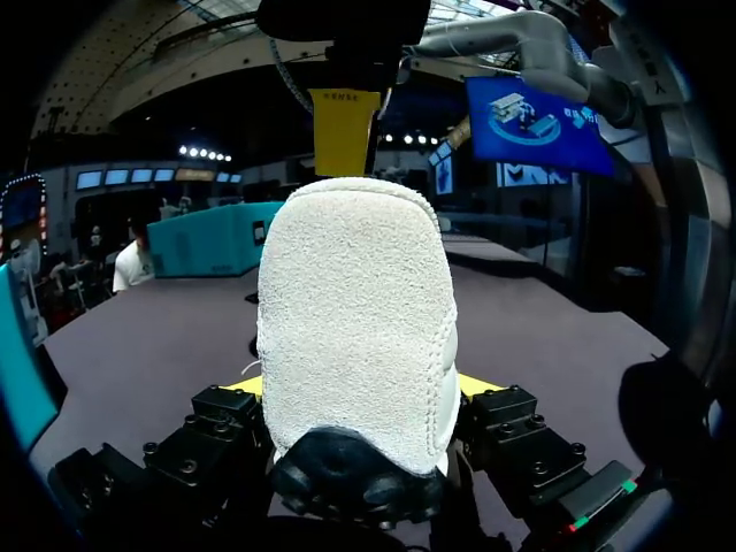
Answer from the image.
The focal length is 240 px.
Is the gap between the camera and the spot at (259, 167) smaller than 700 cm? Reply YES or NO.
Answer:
YES
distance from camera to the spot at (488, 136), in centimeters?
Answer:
124.0 cm
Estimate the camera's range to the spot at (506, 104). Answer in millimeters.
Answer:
1082 mm
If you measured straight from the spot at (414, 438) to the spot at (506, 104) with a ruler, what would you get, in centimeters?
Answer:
183.2 cm
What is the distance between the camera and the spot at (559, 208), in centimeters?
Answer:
146.9 cm
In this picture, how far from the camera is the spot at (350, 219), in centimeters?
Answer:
7.0 cm
